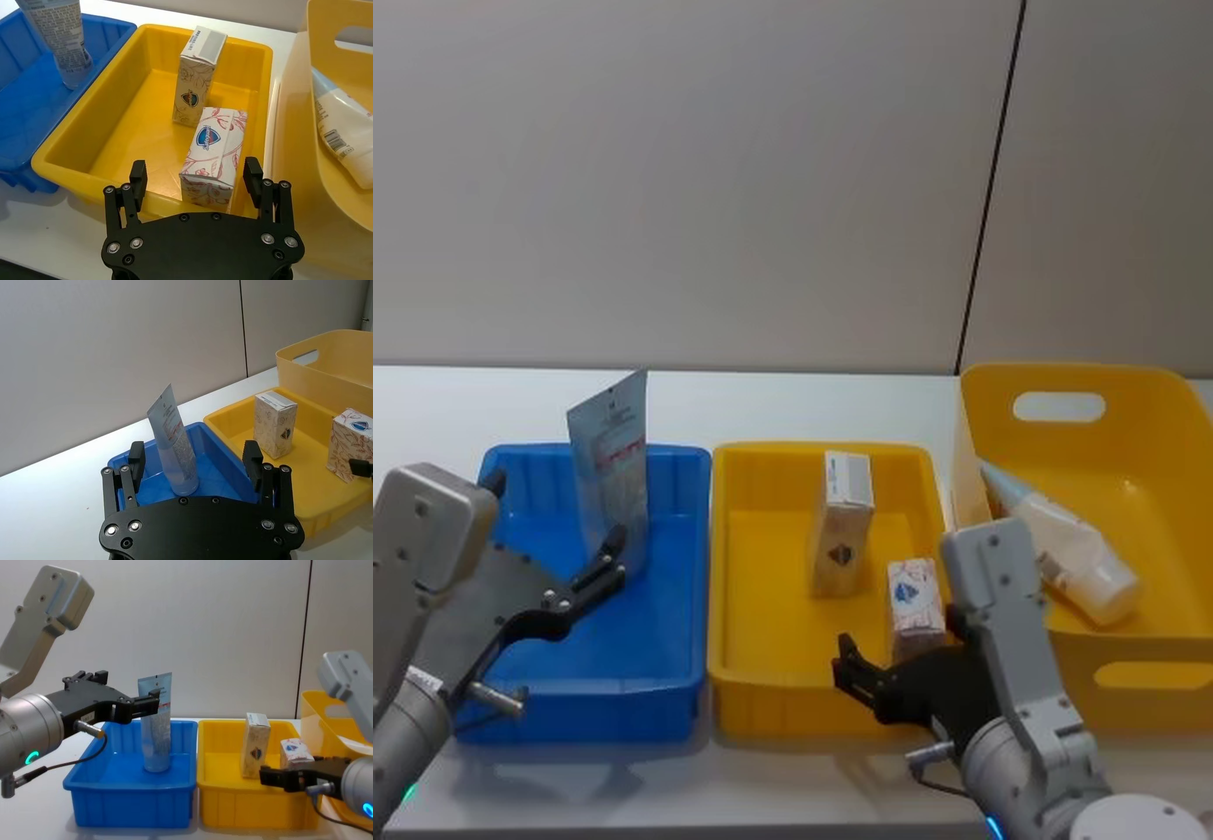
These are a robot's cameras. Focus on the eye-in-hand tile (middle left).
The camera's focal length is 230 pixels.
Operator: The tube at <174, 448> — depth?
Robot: 0.323 m
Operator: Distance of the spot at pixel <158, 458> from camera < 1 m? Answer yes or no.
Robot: yes
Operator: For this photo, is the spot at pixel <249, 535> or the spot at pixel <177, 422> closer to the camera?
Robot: the spot at pixel <249, 535>
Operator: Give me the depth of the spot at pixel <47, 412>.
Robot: 0.503 m
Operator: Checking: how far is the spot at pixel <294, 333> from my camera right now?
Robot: 0.697 m
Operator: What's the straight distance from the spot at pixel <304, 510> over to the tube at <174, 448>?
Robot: 0.173 m
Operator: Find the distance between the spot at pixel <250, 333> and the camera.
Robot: 0.635 m
